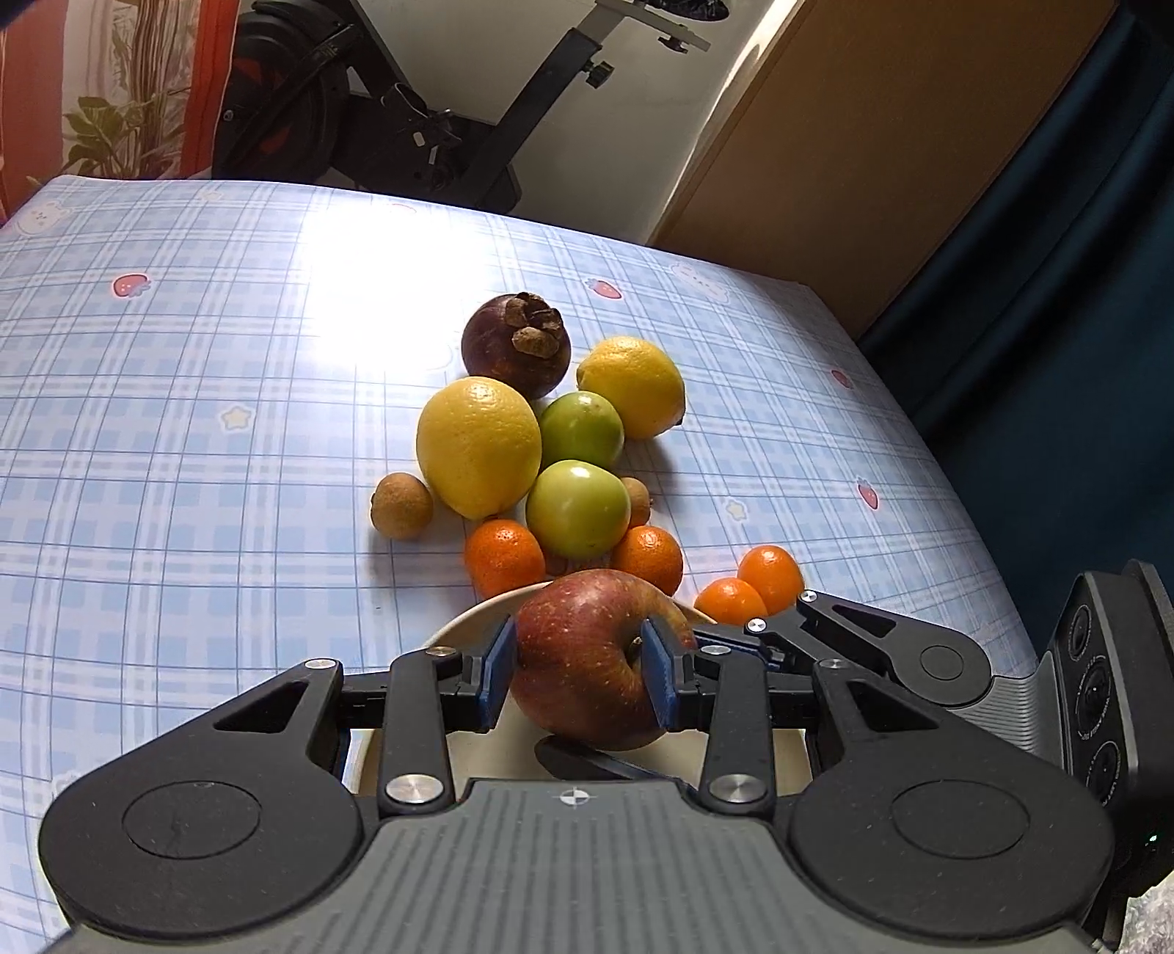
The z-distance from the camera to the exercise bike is 31 inches.
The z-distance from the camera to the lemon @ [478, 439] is 9 inches.
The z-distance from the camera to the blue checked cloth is 10 inches.
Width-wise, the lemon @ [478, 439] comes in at 2 inches.
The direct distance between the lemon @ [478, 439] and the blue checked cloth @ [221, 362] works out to 6 inches.
